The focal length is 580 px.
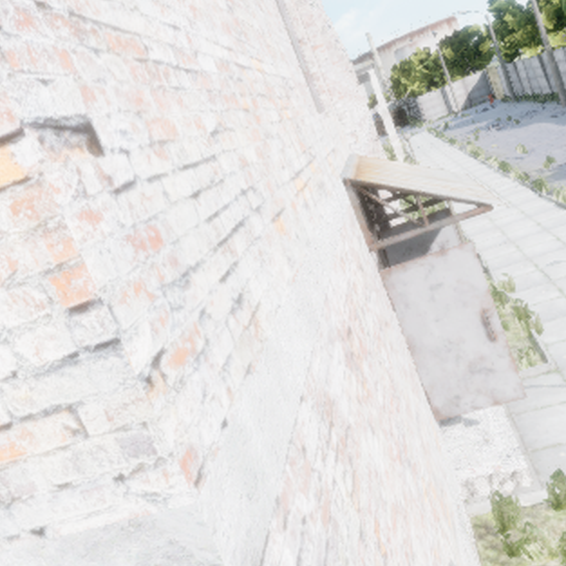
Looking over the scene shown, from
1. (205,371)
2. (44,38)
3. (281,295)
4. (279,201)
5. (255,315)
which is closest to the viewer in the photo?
(44,38)

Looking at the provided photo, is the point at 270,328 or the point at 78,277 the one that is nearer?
the point at 78,277

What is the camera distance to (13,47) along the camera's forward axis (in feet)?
3.82

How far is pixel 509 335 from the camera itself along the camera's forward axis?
39.5 ft

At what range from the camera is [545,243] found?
16292mm

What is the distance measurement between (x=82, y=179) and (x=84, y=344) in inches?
14.4

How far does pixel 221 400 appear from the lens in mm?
1613

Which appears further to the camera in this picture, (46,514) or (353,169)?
(353,169)

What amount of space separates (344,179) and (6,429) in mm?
5924

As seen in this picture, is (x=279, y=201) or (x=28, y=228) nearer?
(x=28, y=228)

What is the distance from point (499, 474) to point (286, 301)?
651 centimetres

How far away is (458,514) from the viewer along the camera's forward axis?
21.7 feet

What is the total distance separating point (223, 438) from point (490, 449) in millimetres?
7209

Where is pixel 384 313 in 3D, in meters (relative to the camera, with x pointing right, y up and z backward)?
(1.08, -0.31, -6.34)

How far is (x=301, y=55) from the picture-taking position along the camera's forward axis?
8.94m

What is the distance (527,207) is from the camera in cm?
2037

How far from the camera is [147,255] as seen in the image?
1.46 metres

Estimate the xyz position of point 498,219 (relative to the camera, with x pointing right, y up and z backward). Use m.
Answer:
(7.40, 2.26, -20.27)

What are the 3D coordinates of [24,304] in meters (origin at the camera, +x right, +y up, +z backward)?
(-0.56, -0.04, -1.23)

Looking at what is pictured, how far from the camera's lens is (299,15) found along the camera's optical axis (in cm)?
947

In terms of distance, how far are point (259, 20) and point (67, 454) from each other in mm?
4339

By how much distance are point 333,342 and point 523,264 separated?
13494 millimetres

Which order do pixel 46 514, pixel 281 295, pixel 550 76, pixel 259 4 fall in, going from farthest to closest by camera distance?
pixel 550 76
pixel 259 4
pixel 281 295
pixel 46 514
